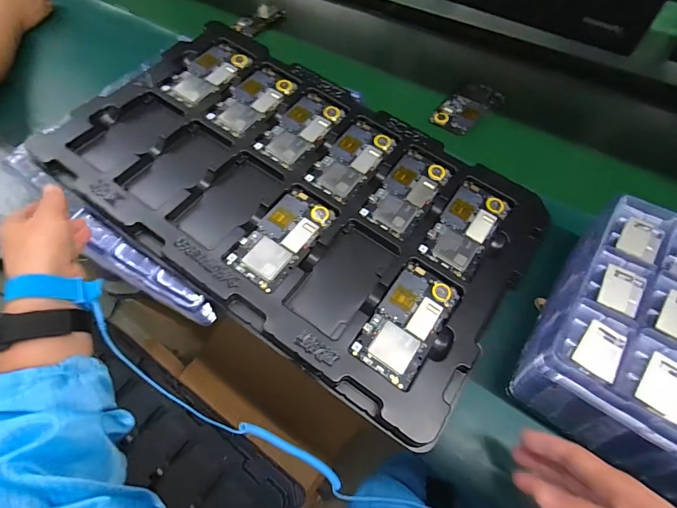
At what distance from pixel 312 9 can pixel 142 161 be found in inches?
25.17

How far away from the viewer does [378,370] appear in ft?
1.224

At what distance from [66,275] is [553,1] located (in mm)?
795

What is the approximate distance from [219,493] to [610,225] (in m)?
0.655

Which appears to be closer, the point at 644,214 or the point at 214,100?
the point at 644,214

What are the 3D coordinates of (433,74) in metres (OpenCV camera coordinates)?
(0.225, -0.425, 0.884)

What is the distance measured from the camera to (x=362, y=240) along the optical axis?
0.437 metres

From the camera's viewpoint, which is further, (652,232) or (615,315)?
(652,232)

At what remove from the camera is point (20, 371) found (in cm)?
27.5

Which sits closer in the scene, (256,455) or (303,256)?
(303,256)

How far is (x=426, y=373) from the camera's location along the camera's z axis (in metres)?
0.384

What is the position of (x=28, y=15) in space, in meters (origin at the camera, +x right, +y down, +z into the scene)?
(-0.627, -0.481, 0.752)

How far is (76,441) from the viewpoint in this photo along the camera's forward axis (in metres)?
0.262

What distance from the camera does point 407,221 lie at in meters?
0.453

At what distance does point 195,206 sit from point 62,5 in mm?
747

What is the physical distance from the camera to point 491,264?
1.437ft

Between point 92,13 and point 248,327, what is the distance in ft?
2.706

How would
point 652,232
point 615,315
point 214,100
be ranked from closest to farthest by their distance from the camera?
point 615,315, point 652,232, point 214,100

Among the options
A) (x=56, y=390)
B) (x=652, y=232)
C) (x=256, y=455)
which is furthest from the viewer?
(x=256, y=455)

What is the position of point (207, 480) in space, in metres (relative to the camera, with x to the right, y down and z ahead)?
(-0.213, 0.369, 0.606)

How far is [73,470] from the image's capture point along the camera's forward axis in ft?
0.849

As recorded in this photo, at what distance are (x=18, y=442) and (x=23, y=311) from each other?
0.097 metres

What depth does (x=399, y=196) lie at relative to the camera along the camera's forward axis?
0.468 meters
